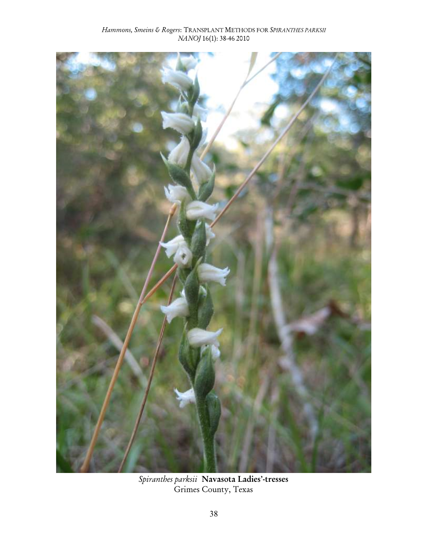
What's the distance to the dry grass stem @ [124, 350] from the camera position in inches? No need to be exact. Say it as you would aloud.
five inches
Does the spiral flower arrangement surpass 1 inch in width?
nope
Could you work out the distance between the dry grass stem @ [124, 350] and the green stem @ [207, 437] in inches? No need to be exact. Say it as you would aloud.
one inch
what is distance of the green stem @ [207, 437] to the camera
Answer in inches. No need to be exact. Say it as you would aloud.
five inches
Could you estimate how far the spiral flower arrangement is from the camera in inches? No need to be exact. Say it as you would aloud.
five inches
